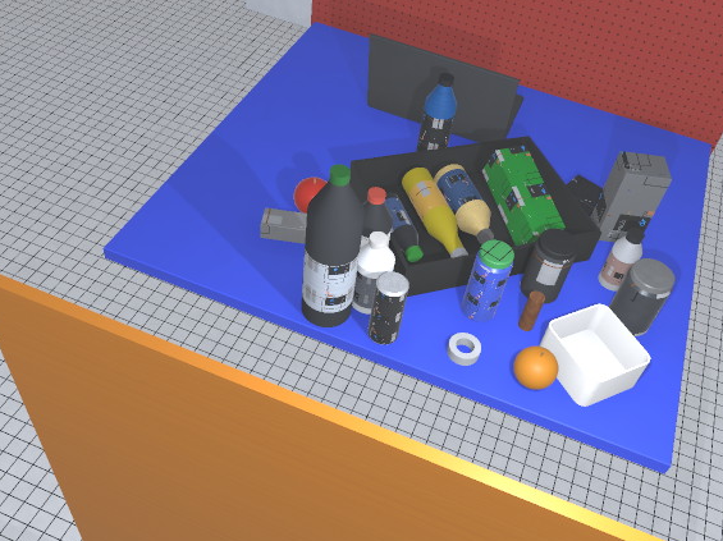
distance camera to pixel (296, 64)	6.0 ft
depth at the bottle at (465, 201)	4.7 ft
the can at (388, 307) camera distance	3.9 ft
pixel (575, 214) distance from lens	4.8 ft
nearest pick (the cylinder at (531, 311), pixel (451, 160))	the cylinder at (531, 311)
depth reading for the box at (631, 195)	4.6 ft
